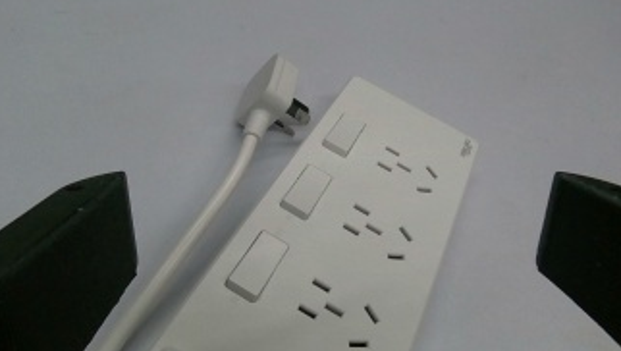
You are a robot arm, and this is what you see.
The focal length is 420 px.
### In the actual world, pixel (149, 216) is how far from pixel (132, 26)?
Just about 13.4 cm.

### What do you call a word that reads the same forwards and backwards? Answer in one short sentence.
It is called a palindrome.

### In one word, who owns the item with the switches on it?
Unknown

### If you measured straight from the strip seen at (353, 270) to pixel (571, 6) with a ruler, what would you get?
approx 40.8 cm

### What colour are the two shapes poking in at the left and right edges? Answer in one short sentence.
They are black.

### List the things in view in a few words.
Power strip, cable, plug, two gripper fingers

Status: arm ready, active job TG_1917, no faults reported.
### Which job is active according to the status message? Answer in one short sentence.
The active job is TG_1917.

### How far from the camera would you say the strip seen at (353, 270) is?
Depth: 17.7 cm.

